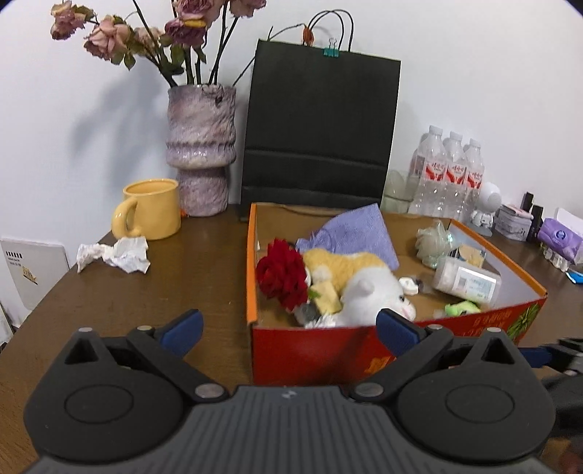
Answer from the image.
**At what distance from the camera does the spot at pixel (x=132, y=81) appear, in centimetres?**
About 45.7 centimetres from the camera.

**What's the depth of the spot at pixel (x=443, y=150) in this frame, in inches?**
About 20.4 inches.

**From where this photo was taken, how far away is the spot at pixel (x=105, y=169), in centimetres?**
53.8 centimetres.

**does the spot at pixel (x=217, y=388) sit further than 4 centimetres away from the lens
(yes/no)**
yes

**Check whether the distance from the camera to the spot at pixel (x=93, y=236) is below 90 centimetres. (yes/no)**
yes

